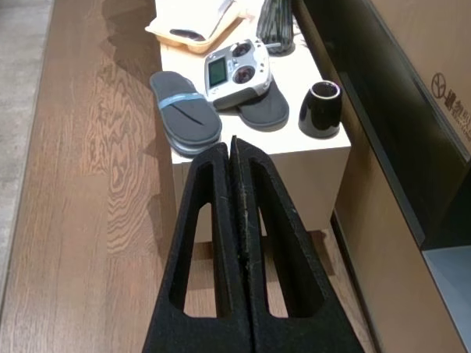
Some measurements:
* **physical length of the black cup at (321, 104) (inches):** 5
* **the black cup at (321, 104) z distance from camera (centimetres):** 105
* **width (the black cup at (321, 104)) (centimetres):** 8
